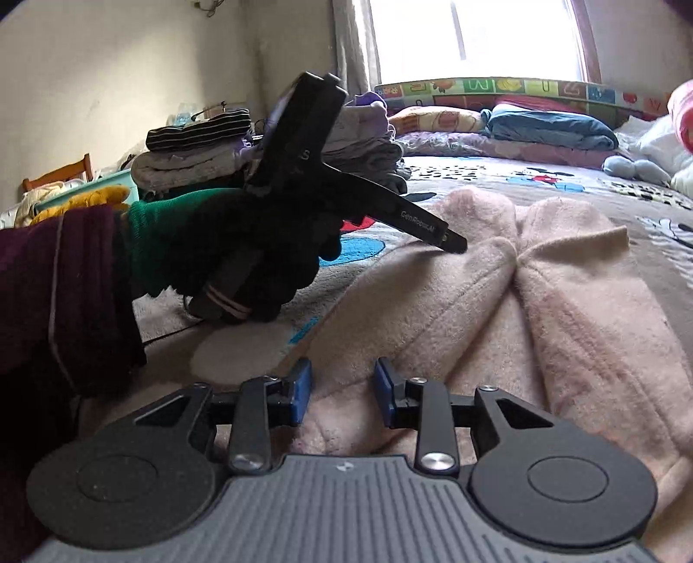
1. How much distance separates the camera from the surface at (299,329)?
(A) 21 centimetres
(B) 43 centimetres
(A)
2. More than 70 centimetres between the camera and the surface at (189,143)?
(A) No
(B) Yes
(A)
3. Which lies at the greater depth: the surface at (542,269) or the surface at (217,44)?
(A) the surface at (542,269)
(B) the surface at (217,44)
(B)
4. Which is closer to where the photo was taken from, the surface at (284,147) or the surface at (366,266)?
(A) the surface at (366,266)
(B) the surface at (284,147)
(B)
5. Is the surface at (498,56) nearer than 70 centimetres to the camera or not?
(A) Yes
(B) No
(B)
6. What is the Euclidean distance between the surface at (284,147) and the surface at (498,56)?
(A) 184 centimetres
(B) 370 centimetres
(A)
7. What distance is there between the surface at (366,266) and the surface at (542,269)?
(A) 9 centimetres
(B) 15 centimetres
(C) 25 centimetres
(B)
8. How far is the surface at (299,329) to the surface at (217,44)?
(A) 237 centimetres
(B) 125 centimetres
(C) 448 centimetres
(D) 66 centimetres
(A)
